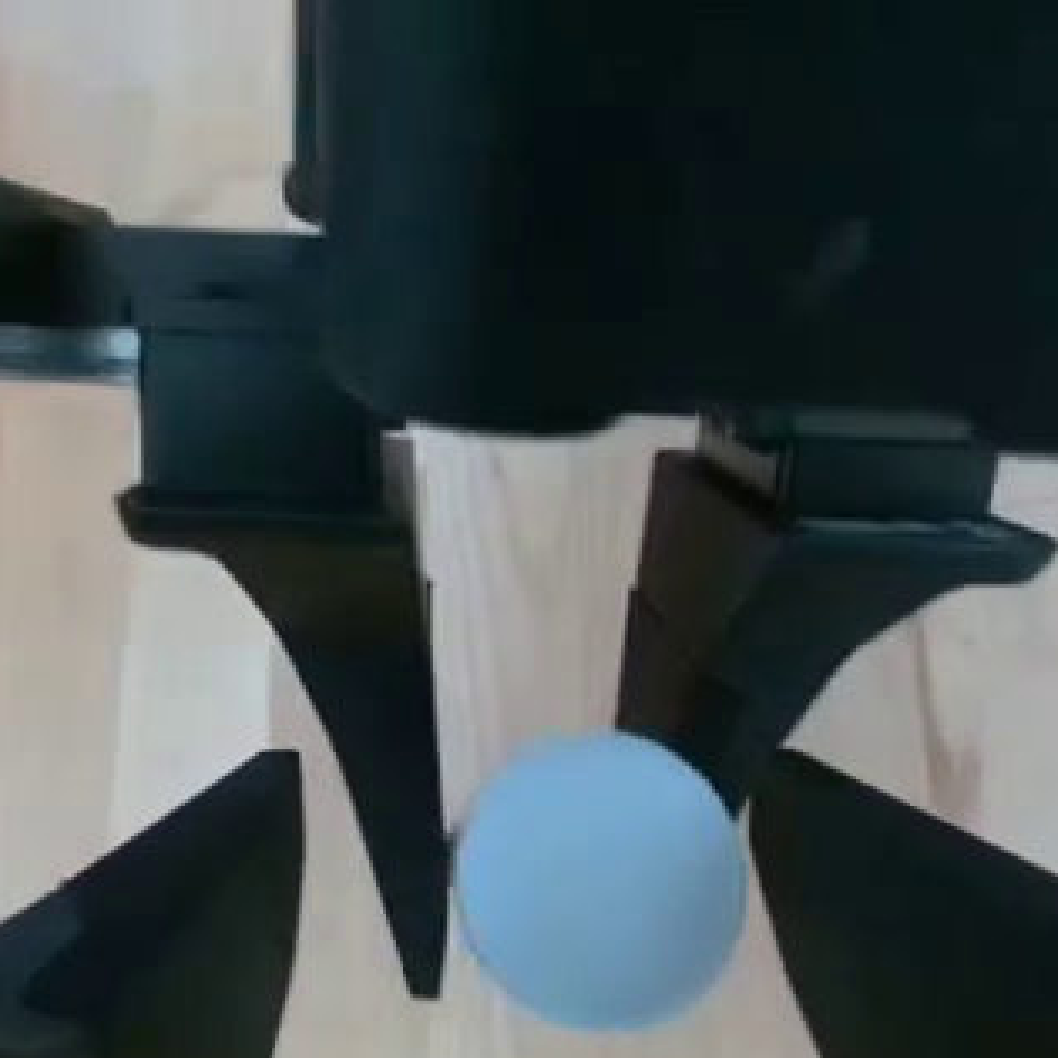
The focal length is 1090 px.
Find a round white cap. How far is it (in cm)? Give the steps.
Location: (602, 868)
Edge pixels: (599, 737), (599, 1029)
Span in the image = 1029 − 737 = 292 px
Real span ≈ 2.5 cm
Distance from the camera = focal length × real span ÷ span in the image = 1090 × 2.5 ÷ 292 = 9.3 cm
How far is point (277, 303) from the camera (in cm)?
10.4
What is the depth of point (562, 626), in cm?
32.0
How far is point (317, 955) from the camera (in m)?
0.305
